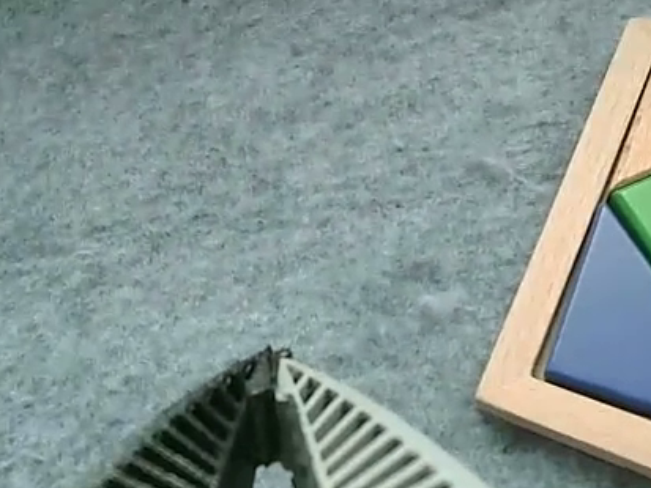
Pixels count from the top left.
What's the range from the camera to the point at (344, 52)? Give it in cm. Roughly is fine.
23 centimeters.
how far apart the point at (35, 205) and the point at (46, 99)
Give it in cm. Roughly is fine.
5 centimeters.
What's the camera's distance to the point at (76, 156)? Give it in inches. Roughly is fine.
9 inches.
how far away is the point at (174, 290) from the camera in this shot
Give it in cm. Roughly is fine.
20 centimeters.
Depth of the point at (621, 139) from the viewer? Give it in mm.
186 millimeters.
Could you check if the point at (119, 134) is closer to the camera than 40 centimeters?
Yes.
